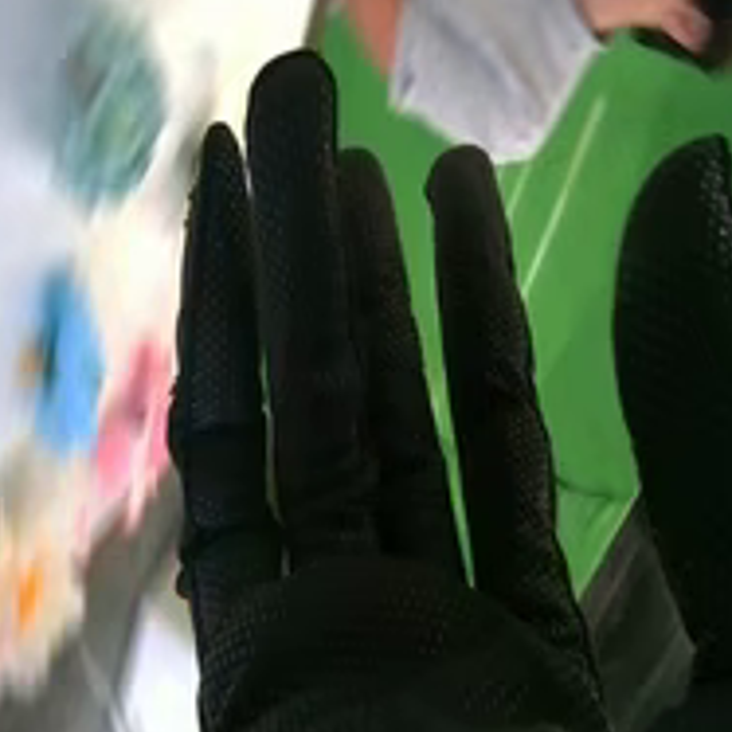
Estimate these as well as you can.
[INFO] the pink flower at (135, 428) vs the teal flower at (115, 111) farther: the pink flower
[INFO] the blue flower at (68, 362) camera depth: 194 mm
[INFO] estimated 3D distance, the teal flower at (115, 111) to the blue flower at (68, 362): 64 mm
[INFO] farther item, pixel (499, 103) vs pixel (84, 123): pixel (499, 103)
[INFO] range to pixel (29, 424): 213 mm
